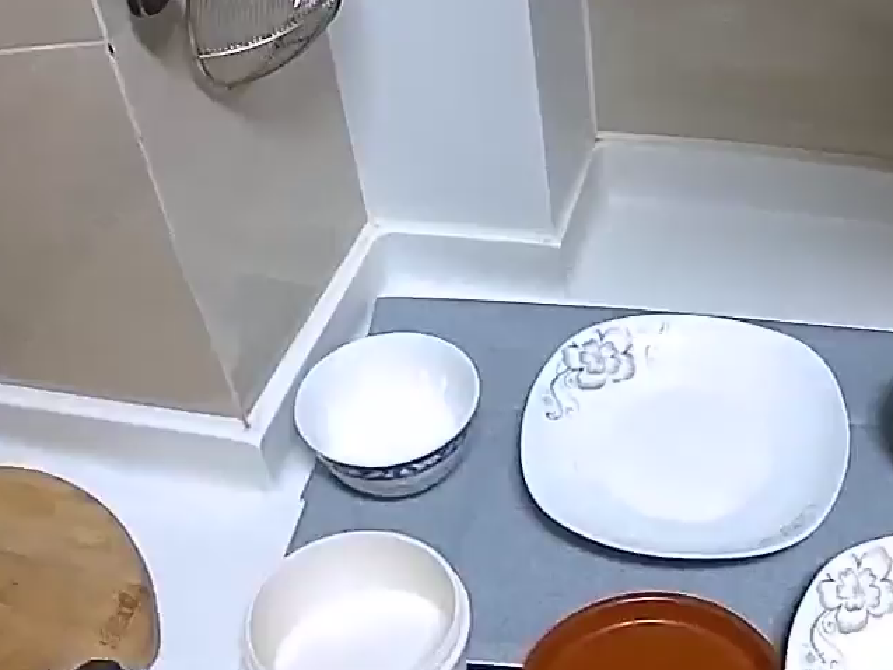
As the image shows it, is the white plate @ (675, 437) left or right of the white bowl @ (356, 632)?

right

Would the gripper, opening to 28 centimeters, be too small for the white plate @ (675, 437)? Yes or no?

no

